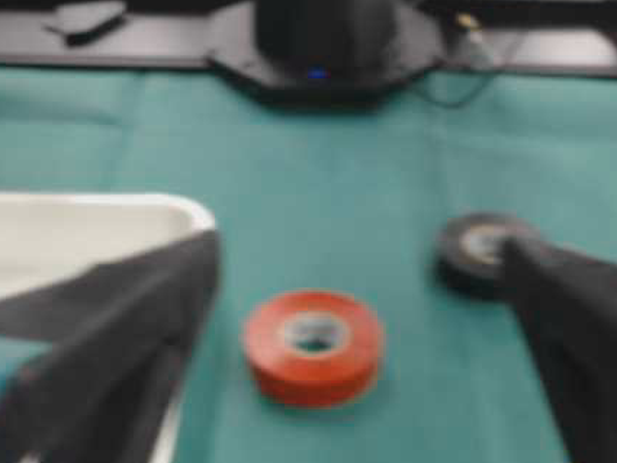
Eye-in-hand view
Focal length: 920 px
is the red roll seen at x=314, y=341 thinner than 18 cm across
yes
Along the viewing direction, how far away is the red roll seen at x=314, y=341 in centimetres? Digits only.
51.9
